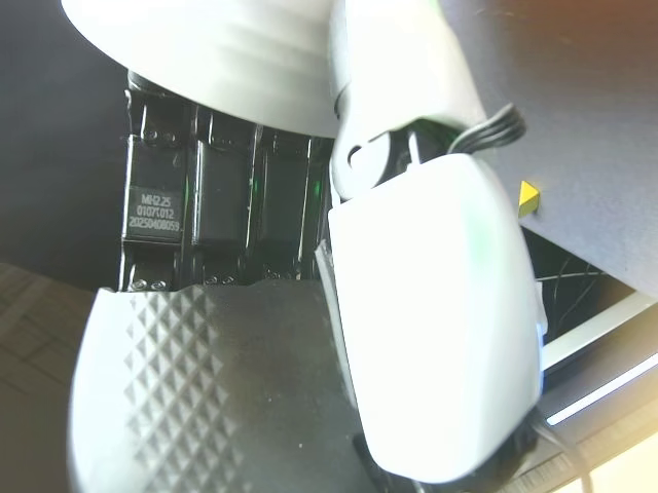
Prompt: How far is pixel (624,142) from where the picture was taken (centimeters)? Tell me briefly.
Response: 24.4 cm.

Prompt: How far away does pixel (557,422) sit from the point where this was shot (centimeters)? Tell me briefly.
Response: 43.1 cm or so.

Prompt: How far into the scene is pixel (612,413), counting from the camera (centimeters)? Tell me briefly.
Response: About 40.7 cm from the camera.

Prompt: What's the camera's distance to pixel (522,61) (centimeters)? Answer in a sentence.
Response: Its depth is about 29.6 cm.

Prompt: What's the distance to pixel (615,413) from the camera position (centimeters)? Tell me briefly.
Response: Around 40.5 cm.

